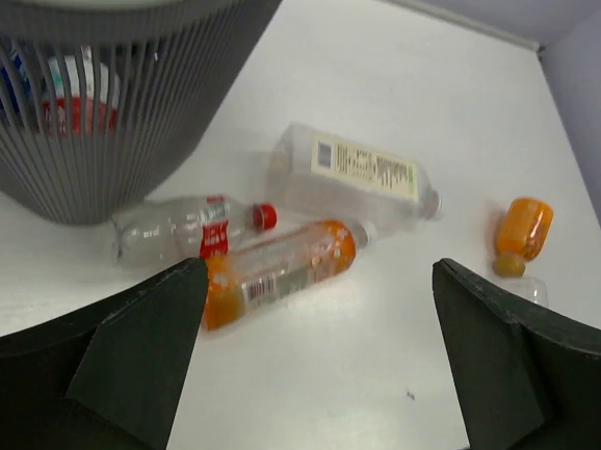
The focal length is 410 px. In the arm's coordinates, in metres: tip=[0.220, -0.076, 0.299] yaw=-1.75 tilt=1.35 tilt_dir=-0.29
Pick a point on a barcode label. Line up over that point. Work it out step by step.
Barcode label: at (324, 156)
Spot straight below the gripper: (193, 346)
Error right in the image ≈ 0.095 m
Error up in the image ≈ 0.188 m
Image right, in the arm's axes = (cos(yaw), sin(yaw)) = (cos(-1.75), sin(-1.75)) = (-0.178, -0.984)
Image up, in the arm's axes = (-sin(yaw), cos(yaw)) = (0.984, -0.178)
Move = error right · image right + error up · image up = 0.095 · (-0.178, -0.984) + 0.188 · (0.984, -0.178) = (0.168, -0.127) m
Goal = tip + move = (0.220, -0.076) + (0.168, -0.127) = (0.388, -0.203) m
Distance to move = √(0.168² + (-0.127)²) = 0.211 m
Lined up before the move (within 0.02 m)? 0.211 ≥ 0.02, so no
